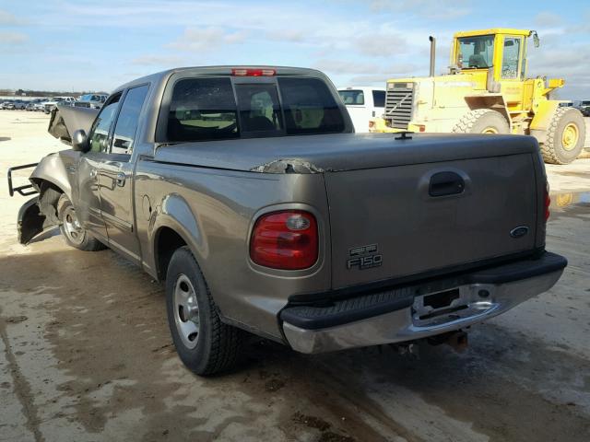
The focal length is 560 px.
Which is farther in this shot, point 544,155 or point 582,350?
point 544,155

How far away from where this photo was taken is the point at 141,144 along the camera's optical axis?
414 cm

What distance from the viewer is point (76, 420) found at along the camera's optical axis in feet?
10.2

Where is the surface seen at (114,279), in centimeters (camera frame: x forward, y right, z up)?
(577, -187, -61)

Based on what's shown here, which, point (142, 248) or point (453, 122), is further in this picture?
point (453, 122)

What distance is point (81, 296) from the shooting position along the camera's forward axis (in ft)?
17.2

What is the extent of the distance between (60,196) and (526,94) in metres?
12.3

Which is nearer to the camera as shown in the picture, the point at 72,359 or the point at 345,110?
the point at 72,359

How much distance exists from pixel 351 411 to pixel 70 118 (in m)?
5.63

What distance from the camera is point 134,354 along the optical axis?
396 centimetres

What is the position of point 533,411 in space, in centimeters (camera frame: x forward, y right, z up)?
(310, 133, -106)

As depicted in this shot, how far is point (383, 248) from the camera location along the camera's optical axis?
9.17 feet

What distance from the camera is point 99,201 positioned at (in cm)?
505

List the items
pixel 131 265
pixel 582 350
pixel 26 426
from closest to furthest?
1. pixel 26 426
2. pixel 582 350
3. pixel 131 265

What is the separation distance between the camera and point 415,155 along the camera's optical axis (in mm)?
2857

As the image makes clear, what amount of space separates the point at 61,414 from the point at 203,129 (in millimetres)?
2204

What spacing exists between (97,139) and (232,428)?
336cm

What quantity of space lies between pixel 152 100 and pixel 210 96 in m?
0.44

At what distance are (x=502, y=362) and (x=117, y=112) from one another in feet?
12.2

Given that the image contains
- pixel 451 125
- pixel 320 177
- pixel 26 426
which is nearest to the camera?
pixel 320 177

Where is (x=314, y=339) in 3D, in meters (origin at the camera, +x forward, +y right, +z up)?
(2.57, 0.09, -0.55)

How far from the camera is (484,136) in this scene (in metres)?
3.34

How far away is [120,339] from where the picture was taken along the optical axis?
424cm
